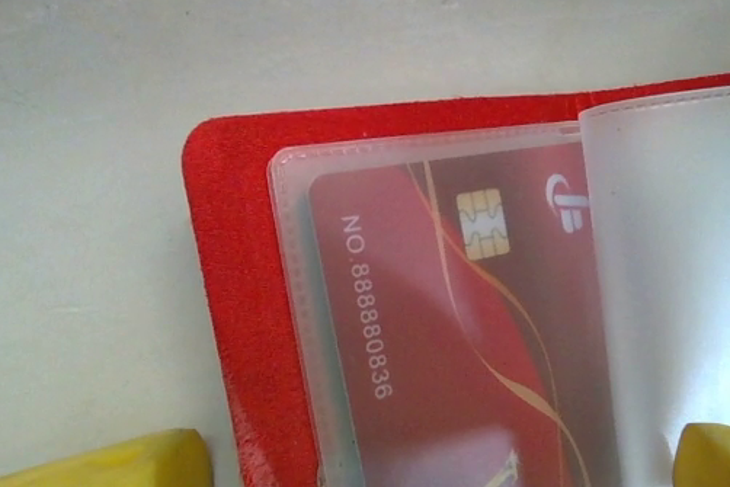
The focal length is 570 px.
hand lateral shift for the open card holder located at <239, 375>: 2.8 centimeters to the left.
